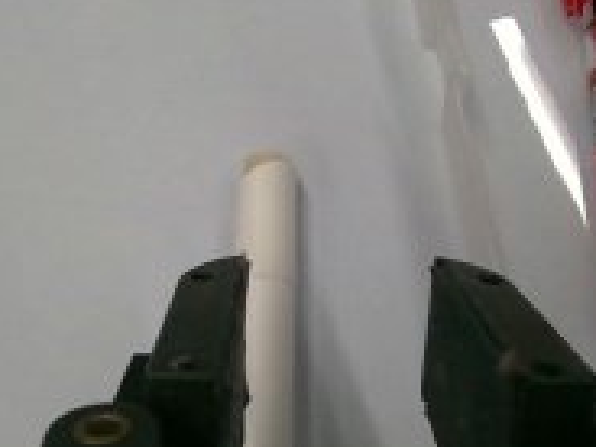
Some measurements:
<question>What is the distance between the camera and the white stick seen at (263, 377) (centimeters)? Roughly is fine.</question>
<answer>about 14 cm</answer>
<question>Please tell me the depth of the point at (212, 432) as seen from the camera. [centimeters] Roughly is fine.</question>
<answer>about 7 cm</answer>
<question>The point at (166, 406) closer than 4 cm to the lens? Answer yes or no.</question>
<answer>no</answer>
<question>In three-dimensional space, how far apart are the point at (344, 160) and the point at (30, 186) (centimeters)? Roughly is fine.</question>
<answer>about 7 cm</answer>
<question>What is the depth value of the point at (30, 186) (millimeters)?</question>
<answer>about 163 mm</answer>
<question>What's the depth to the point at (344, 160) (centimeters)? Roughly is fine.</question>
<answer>about 16 cm</answer>
